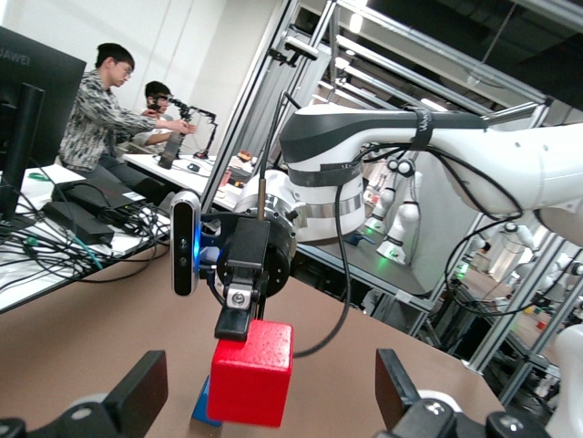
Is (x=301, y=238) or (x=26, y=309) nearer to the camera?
(x=301, y=238)

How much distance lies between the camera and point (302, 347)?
940 millimetres

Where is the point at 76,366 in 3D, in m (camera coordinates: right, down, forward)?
(-0.354, 0.232, 0.567)

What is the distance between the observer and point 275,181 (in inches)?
20.51

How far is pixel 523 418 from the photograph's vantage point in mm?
96

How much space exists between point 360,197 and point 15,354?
578 millimetres

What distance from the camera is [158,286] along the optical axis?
0.905m

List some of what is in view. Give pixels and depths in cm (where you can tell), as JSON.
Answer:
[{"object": "blue cube", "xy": [201, 411]}, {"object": "red block", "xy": [252, 372], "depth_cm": 27.3}]

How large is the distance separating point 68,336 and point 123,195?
2.288 ft

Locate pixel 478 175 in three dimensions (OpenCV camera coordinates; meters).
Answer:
(0.240, -0.061, 0.457)

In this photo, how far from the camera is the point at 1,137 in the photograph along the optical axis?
0.809m

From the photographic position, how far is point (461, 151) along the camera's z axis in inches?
18.06

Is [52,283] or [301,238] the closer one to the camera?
[301,238]

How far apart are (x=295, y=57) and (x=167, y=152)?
1.430m

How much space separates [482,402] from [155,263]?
1.092 m

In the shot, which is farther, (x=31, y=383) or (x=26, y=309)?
(x=26, y=309)

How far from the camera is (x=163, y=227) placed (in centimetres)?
124.7

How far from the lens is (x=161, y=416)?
0.551 metres
